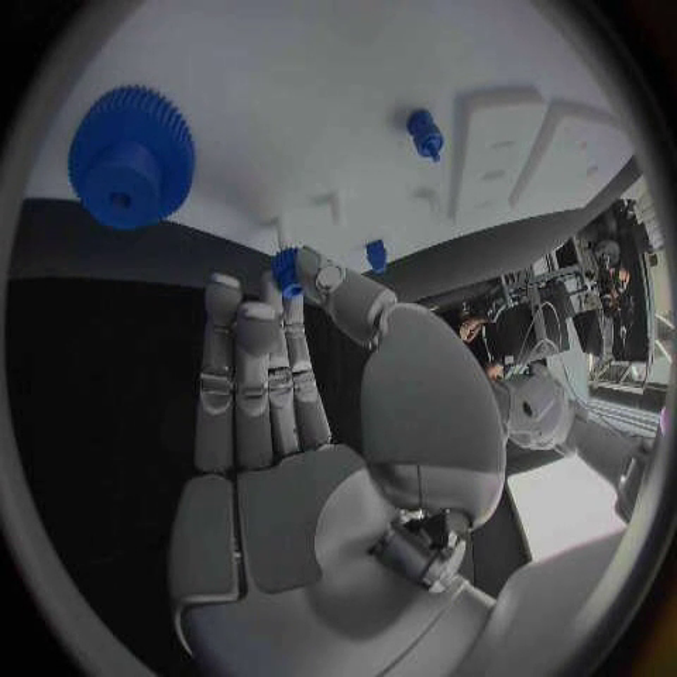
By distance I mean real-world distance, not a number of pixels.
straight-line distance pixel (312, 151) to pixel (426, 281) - 38.2 cm.
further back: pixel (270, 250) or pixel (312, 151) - Pixel (270, 250).
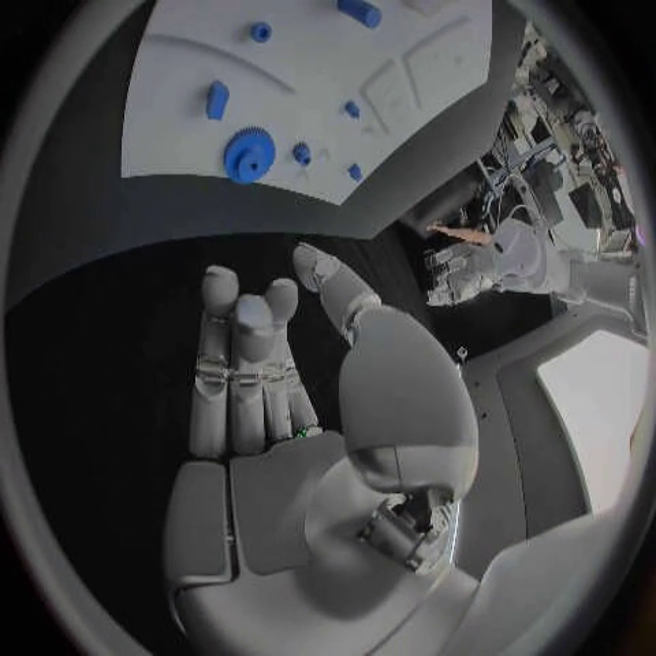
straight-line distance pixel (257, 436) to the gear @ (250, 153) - 20.7 cm.
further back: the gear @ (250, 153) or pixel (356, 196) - Pixel (356, 196).
